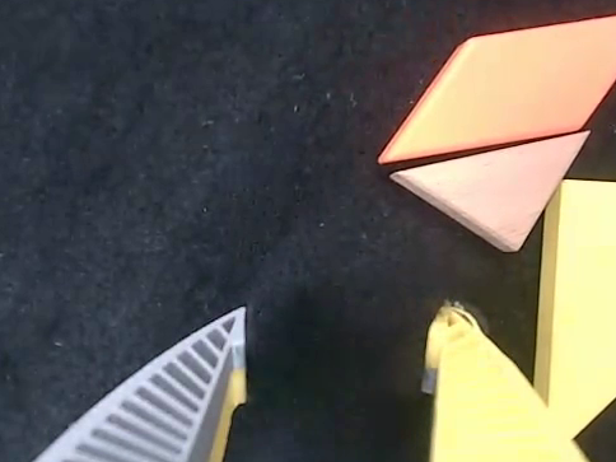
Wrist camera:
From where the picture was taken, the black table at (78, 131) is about 13.5 cm away.
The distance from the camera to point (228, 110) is 13.8 cm.
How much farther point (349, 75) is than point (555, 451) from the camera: 5.3 cm.
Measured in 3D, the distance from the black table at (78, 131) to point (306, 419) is 8.8 cm.
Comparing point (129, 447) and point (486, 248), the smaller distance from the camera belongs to point (129, 447).
